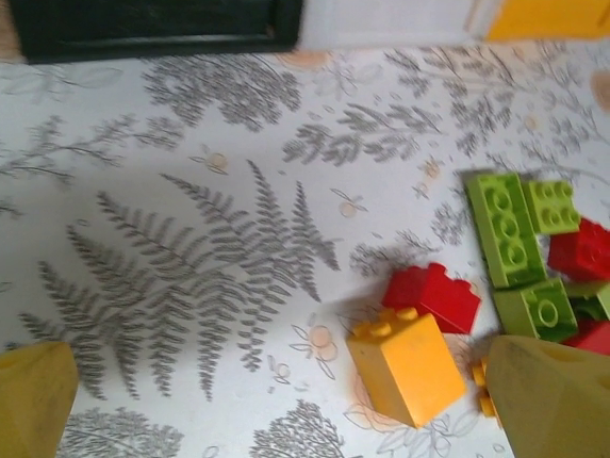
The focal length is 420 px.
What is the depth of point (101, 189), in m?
0.185
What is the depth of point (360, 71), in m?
0.246
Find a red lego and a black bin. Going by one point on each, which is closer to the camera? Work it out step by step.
Red lego: at (426, 290), depth ≈ 19.0 cm
Black bin: at (83, 3), depth ≈ 15.8 cm
Compare the depths: 15.8 < 19.0
Closer: black bin
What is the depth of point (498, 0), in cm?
22.8
